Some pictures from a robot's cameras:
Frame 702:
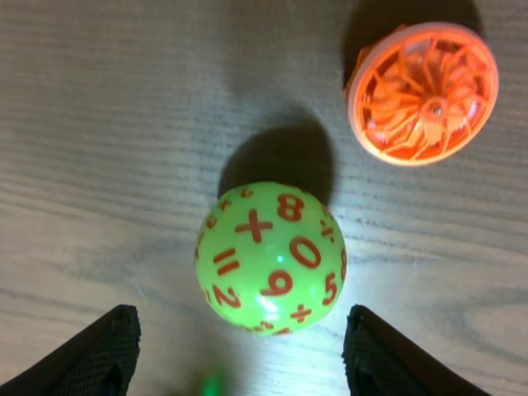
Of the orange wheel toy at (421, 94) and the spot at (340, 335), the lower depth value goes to the orange wheel toy at (421, 94).
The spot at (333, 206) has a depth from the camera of 7.3 in.
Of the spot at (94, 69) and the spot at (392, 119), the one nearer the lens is the spot at (392, 119).
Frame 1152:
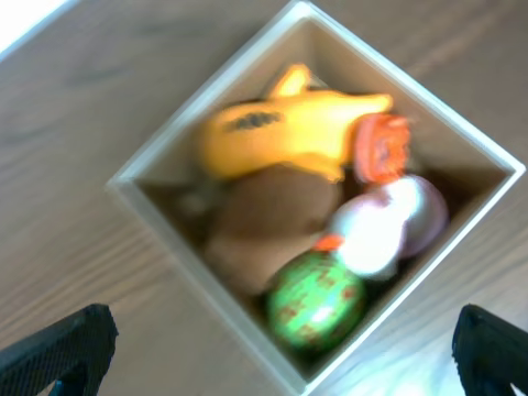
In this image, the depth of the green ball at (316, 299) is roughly 9.0 in.
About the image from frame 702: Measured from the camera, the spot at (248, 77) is 6.2 in away.
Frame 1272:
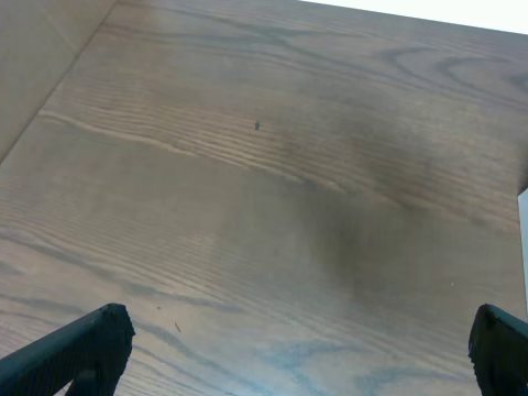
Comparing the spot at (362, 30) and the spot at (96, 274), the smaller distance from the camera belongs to the spot at (96, 274).
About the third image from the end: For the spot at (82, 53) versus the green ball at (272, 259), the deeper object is the spot at (82, 53).
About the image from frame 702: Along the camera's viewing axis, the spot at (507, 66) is 5.9 in out.
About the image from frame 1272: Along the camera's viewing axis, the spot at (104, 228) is 19.8 in out.
